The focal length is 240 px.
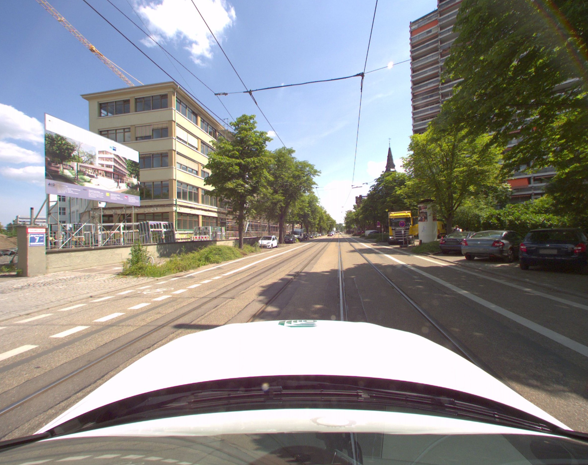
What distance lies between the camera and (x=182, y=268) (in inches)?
451

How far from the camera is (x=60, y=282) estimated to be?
8.46m

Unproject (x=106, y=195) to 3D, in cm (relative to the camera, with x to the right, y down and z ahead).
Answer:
(-1028, -201, 1305)

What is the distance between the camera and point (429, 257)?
14.5 metres

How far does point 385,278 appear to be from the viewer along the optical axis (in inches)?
310

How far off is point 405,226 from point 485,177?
9.03 metres

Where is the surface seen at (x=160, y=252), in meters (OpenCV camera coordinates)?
(-9.09, 1.33, 16.29)

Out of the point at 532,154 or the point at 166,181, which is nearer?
the point at 532,154

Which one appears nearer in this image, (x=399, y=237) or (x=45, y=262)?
(x=45, y=262)

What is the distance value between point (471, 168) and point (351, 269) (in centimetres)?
1251

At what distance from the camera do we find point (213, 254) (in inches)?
574

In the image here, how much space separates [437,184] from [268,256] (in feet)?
52.7

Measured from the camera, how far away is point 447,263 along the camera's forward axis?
1145 cm

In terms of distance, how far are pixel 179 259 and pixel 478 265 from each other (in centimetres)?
1398

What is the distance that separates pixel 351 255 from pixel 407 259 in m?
3.78

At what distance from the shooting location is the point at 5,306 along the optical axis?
19.5ft

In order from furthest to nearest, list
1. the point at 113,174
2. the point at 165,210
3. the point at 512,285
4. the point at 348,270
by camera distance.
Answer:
1. the point at 165,210
2. the point at 113,174
3. the point at 348,270
4. the point at 512,285

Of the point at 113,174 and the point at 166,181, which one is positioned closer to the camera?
the point at 113,174

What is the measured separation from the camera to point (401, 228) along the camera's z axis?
2616 cm

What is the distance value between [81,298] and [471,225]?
31767 millimetres

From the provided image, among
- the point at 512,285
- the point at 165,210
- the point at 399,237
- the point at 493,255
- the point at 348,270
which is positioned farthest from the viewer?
the point at 165,210

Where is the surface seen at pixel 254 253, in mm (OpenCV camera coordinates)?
(-3359, 1724, 20032)

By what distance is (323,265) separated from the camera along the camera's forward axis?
11.2 m
